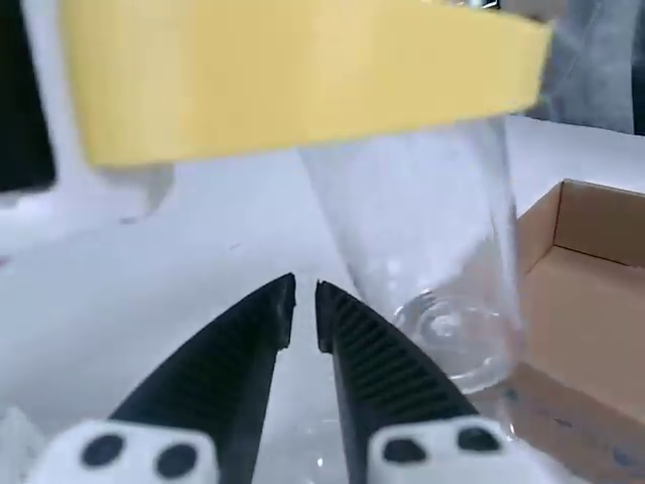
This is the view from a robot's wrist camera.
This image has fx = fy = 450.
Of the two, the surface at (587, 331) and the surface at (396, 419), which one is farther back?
The surface at (587, 331).
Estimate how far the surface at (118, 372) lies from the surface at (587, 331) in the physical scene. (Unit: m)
Approximately 0.296 metres.
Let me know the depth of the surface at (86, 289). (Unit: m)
Approximately 0.402 metres.
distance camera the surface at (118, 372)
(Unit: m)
Approximately 0.306 metres.
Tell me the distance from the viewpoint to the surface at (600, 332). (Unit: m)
Approximately 0.262 metres.
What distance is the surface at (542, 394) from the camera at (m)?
Approximately 0.189 metres.
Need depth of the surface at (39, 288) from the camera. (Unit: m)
Approximately 0.419 metres.
